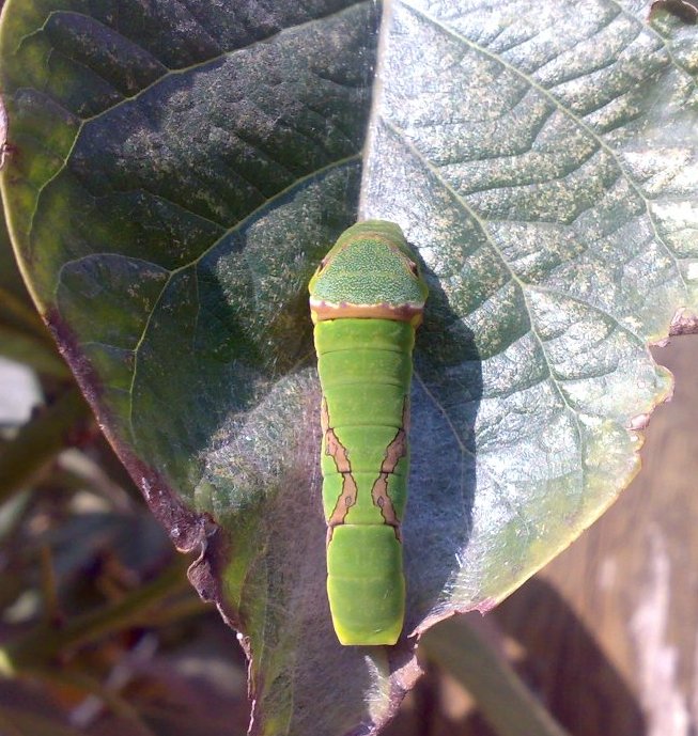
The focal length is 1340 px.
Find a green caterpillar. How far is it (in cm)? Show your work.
Position in the image: (367, 422)
Edges: (363, 643), (370, 220)
Apparent size = √((370 - 363)² + (643 - 220)²) = 423 px
True size ≈ 4.2 cm
Distance = focal length · true size / apparent size = 1340 · 4.2 / 423 = 13.3 cm
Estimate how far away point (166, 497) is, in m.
0.122
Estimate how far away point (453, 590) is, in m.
0.128
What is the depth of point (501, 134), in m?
0.135
